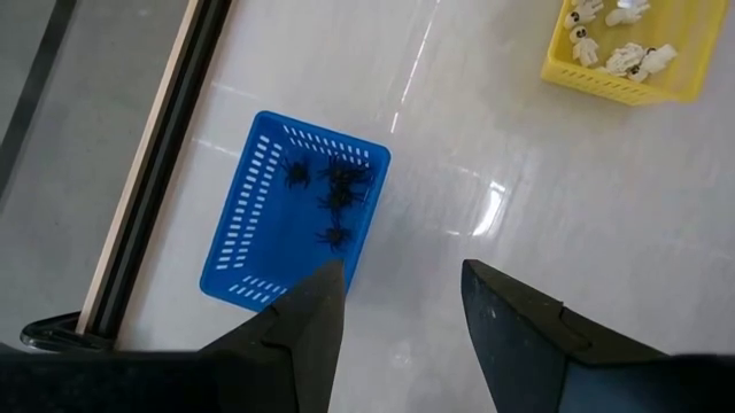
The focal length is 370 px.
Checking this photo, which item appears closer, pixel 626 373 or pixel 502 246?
pixel 626 373

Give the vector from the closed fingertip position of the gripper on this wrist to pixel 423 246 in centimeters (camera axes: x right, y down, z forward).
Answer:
(3.7, 1.3, 22.9)

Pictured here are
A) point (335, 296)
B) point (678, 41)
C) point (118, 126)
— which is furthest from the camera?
point (118, 126)

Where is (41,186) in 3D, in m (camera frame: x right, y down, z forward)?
(-1.124, -0.082, 1.258)

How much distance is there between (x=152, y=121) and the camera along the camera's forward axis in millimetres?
355

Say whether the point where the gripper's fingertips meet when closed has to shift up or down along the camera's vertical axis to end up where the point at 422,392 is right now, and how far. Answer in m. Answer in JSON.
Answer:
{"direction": "down", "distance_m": 0.145}

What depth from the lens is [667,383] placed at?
41 mm

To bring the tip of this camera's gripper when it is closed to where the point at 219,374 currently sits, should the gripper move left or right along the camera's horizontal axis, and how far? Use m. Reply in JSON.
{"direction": "left", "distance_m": 0.025}

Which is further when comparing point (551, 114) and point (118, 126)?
point (118, 126)

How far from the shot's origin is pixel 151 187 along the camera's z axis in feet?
1.137

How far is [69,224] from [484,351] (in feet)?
5.090

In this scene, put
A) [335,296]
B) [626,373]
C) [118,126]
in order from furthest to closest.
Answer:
[118,126] > [335,296] > [626,373]

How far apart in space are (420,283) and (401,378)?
87 millimetres

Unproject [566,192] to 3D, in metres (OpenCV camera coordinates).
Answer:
(0.175, -0.016, 0.331)

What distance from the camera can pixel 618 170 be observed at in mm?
329

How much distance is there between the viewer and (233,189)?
291 millimetres

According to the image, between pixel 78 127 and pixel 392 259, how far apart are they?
1407mm

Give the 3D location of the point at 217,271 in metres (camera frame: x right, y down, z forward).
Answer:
(-0.125, 0.050, 0.302)

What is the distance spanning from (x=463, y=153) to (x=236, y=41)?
24.4cm

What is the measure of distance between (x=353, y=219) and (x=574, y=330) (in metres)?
0.278

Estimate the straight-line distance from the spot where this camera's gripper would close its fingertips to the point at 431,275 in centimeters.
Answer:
23.5

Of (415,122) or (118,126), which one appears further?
(118,126)

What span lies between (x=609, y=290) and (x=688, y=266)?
7.1 centimetres

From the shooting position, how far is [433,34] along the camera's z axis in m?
0.346

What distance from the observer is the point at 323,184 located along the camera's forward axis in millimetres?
341

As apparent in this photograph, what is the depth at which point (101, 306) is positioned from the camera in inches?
13.62

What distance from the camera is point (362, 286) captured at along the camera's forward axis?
341 millimetres
